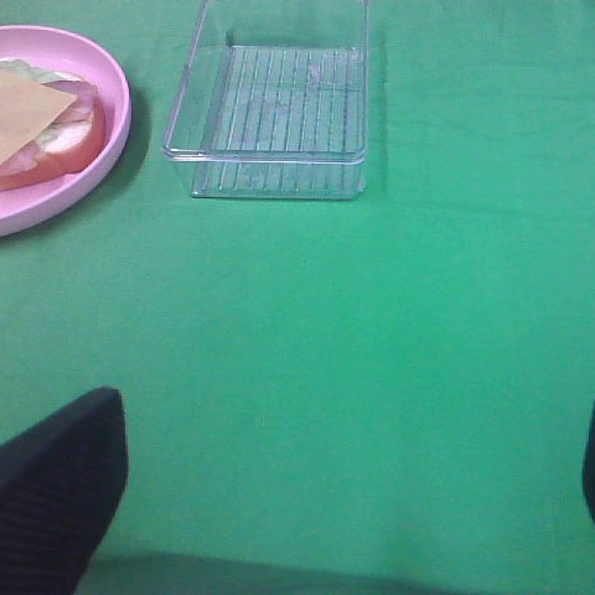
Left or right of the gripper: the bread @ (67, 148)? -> Left
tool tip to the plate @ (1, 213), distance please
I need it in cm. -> 38.3cm
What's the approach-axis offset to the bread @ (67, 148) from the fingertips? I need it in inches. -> 13.1in
